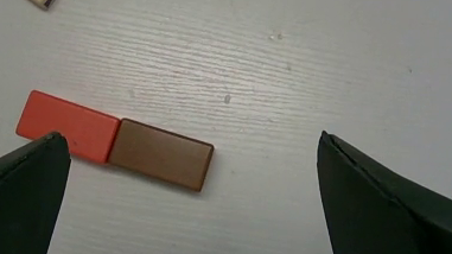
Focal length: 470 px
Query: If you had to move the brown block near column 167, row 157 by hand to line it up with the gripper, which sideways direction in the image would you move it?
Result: Right
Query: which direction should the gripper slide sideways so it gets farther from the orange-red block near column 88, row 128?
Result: Right
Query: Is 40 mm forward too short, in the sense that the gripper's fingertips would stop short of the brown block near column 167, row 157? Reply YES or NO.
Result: YES
